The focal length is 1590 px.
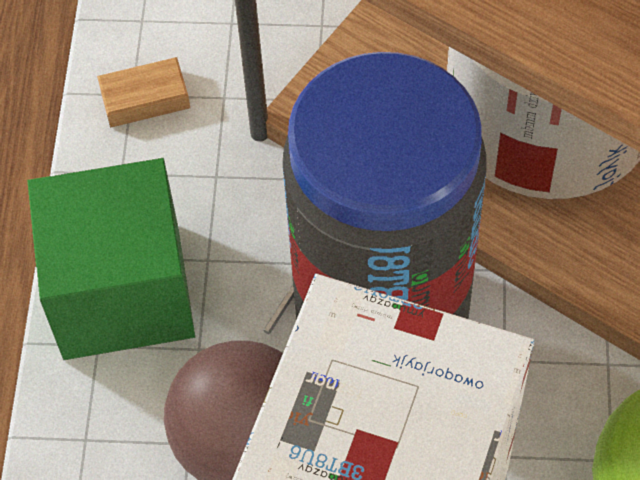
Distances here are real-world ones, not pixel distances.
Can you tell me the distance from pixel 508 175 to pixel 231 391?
0.153 meters

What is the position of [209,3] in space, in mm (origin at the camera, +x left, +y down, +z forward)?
(50, -108, 727)

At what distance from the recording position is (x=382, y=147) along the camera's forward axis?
51.9 centimetres

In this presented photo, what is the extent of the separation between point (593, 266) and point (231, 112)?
17.2 centimetres

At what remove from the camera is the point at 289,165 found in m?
0.537

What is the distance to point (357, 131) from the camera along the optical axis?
0.522m

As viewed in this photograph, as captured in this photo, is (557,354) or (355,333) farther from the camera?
(557,354)

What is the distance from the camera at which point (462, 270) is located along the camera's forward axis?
565mm

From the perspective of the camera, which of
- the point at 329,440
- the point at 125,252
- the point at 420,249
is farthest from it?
the point at 125,252

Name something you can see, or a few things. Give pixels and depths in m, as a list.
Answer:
- jar [386, 181]: 0.512 m
- cube [110, 259]: 0.600 m

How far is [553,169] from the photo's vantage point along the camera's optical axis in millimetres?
630

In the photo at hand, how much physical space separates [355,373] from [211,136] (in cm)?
26.8

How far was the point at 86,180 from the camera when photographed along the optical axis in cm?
61.8

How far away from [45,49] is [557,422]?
0.957 m

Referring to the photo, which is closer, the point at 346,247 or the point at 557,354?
the point at 346,247

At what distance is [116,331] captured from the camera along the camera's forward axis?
62.5cm

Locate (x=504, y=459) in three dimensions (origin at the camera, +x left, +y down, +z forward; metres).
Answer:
(-0.056, 0.067, 0.483)

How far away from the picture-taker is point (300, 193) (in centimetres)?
53.1
